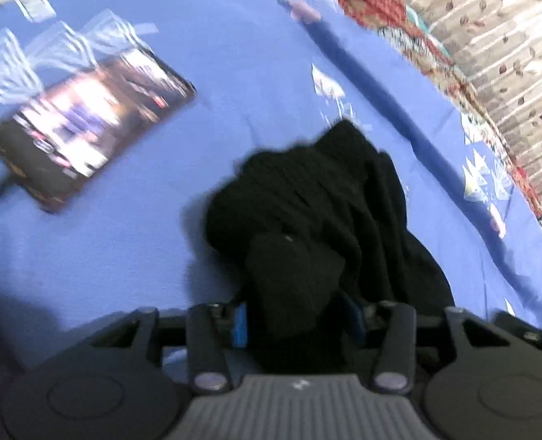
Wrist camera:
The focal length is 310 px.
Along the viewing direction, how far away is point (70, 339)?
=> 108 mm
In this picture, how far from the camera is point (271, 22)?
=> 431 mm
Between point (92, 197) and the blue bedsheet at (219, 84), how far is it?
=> 169 mm
